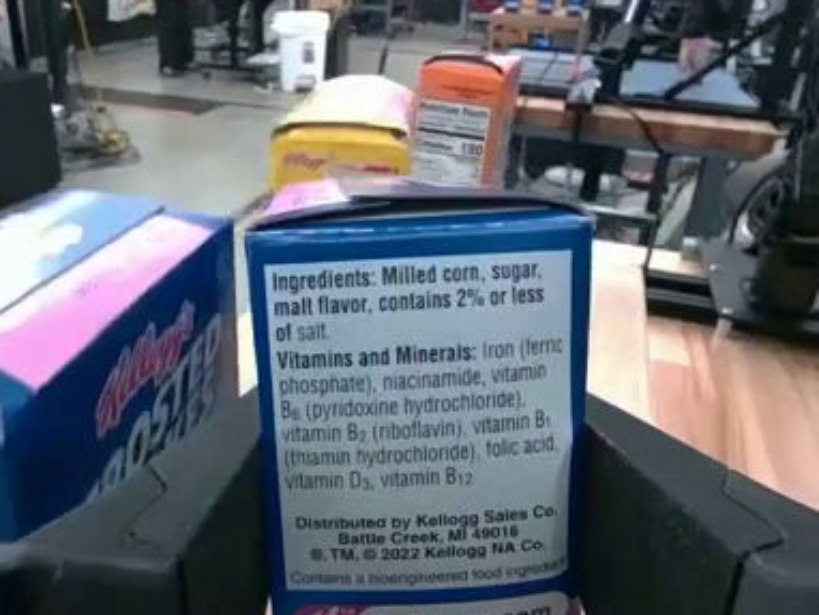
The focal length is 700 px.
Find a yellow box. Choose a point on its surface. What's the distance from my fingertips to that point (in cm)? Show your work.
Where the fingertips would meet: pixel (424, 414), depth ≈ 11.0 cm
Yellow box: pixel (344, 133), depth ≈ 20.1 cm
Ahead = object depth − fingertip depth = 20.1 − 11.0 = 9.1 cm
Right of the fingertips ≈ -1.5 cm
Down from the fingertips ≈ -6.5 cm
Straight-line distance = √(ahead² + right² + down²) = √(9.1² + (-1.5)² + (-6.5)²) = 11.3 cm
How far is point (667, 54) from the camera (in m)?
1.971
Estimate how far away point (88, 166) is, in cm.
394.4
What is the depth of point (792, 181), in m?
0.608
